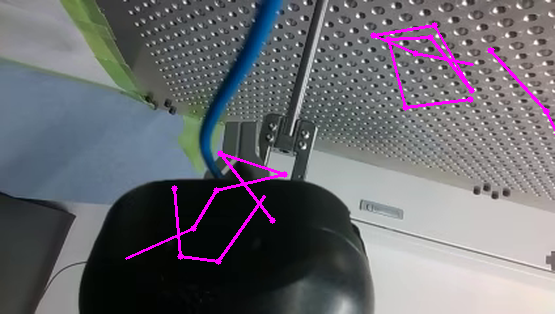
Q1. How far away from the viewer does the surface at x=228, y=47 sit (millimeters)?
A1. 392

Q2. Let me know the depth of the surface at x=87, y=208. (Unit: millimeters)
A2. 1234

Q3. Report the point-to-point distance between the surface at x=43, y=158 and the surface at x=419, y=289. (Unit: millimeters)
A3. 1153

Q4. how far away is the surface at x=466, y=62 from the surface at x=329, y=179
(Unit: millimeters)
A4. 800

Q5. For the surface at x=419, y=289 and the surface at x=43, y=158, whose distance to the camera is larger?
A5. surface at x=419, y=289

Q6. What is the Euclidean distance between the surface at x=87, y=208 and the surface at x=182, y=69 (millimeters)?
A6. 937

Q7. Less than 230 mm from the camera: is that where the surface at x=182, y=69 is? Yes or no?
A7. No

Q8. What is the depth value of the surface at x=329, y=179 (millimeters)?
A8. 1098

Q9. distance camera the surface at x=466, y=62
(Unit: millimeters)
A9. 314

